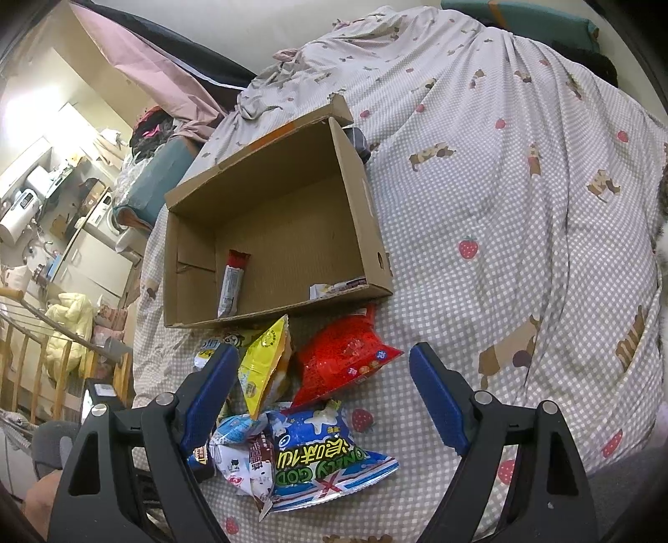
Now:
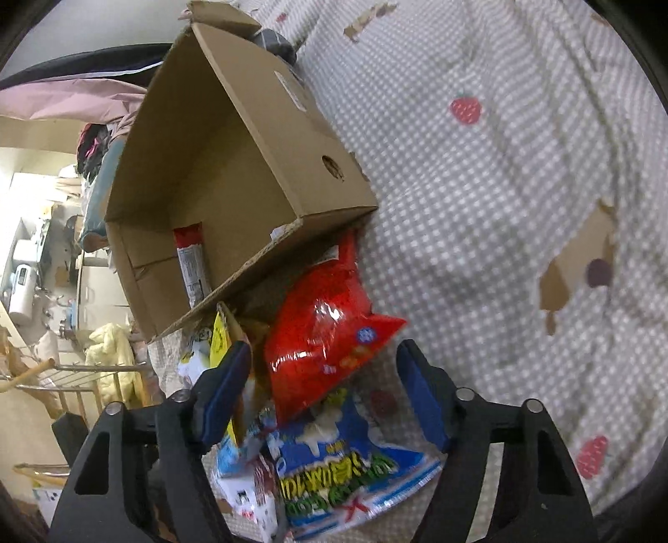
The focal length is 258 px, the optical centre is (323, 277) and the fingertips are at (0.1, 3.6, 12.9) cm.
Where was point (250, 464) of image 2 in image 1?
[251, 440]
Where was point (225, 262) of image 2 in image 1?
[256, 294]
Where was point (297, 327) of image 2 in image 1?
[333, 345]
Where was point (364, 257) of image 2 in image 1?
[377, 321]
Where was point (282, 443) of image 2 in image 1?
[289, 424]
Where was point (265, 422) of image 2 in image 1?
[282, 405]
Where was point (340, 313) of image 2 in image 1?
[367, 342]
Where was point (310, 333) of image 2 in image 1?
[344, 349]
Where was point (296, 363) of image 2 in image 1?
[328, 365]
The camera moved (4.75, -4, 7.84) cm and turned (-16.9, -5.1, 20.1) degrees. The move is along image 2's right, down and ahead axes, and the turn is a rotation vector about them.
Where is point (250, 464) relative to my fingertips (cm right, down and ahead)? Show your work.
Match in image 1: (251, 440)
Lens distortion: too large to triangulate
Depth: about 13.7 cm
Right of the camera: about -5.0 cm
Down from the camera: about 12.8 cm
From the fingertips = (right, down, depth) - fingertips = (-5.0, 12.8, 13.7) - (0.1, 3.6, 12.9) = (-5.1, 9.2, 0.8) cm
Is that point where the fingertips would close? no
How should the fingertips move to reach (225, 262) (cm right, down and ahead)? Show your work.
Match in image 1: (256, 294)
Lens distortion: too large to triangulate
Depth: about 27.0 cm
Right of the camera: about -10.9 cm
Down from the camera: about -1.7 cm
From the fingertips = (right, down, depth) - fingertips = (-10.9, -1.7, 27.0) - (0.1, 3.6, 12.9) = (-11.0, -5.3, 14.1) cm
Is that point where the fingertips would close? no
